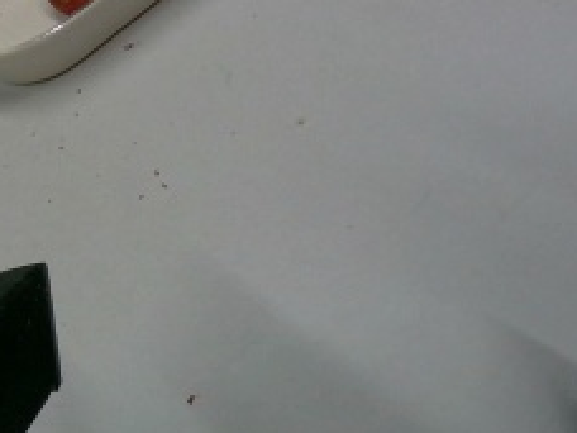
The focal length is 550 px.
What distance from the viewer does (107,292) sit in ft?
0.454

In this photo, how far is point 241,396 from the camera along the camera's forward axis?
0.382ft

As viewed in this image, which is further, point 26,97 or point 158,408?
point 26,97

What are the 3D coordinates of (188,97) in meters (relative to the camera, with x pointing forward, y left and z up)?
(0.177, 0.032, 0.038)

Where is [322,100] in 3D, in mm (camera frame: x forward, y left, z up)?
(165, -10, 34)

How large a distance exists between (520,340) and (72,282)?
0.357ft

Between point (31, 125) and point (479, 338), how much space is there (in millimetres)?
155

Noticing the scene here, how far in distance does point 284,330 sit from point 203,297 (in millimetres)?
22

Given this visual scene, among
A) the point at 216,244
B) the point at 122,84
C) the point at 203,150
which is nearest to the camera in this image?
the point at 216,244

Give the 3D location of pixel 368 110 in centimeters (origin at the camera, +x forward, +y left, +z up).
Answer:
(15.9, -2.2, 3.0)

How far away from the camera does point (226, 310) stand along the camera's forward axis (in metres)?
0.129

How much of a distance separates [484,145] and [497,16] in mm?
52

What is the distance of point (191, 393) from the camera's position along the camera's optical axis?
0.389ft

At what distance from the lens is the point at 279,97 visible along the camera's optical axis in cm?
16.9

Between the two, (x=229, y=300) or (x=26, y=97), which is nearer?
(x=229, y=300)

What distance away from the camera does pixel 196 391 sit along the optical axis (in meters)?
0.119

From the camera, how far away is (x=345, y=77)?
0.169 metres

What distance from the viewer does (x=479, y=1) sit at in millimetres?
178

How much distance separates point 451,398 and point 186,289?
6.6 cm

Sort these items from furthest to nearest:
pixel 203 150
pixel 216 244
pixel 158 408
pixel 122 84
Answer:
pixel 122 84 > pixel 203 150 > pixel 216 244 > pixel 158 408

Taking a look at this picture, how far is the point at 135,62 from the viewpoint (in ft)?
0.635

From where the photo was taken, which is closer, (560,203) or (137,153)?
(560,203)
